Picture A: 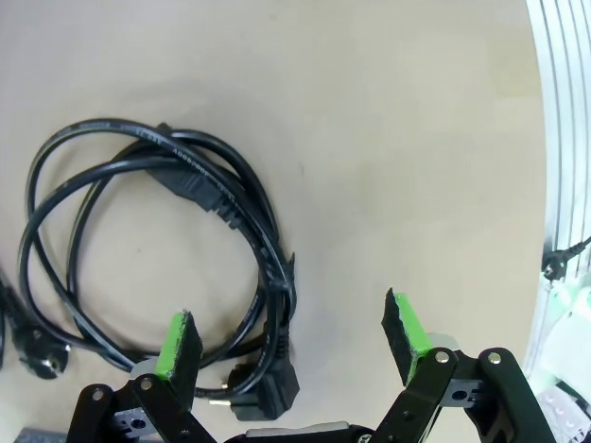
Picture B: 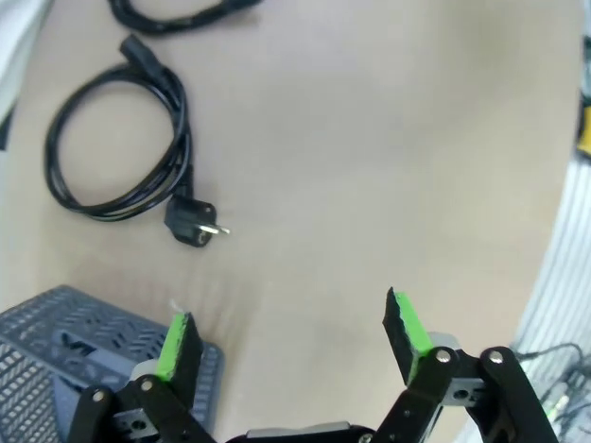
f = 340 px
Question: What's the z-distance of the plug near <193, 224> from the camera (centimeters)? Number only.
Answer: 26.1

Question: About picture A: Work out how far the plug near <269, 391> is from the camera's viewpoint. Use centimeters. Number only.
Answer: 17.8

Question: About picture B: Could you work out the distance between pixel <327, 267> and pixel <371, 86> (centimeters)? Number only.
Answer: 16.3

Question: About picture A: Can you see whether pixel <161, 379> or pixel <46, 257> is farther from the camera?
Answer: pixel <46, 257>

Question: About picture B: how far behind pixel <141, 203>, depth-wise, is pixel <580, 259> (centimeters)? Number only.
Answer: 17.5

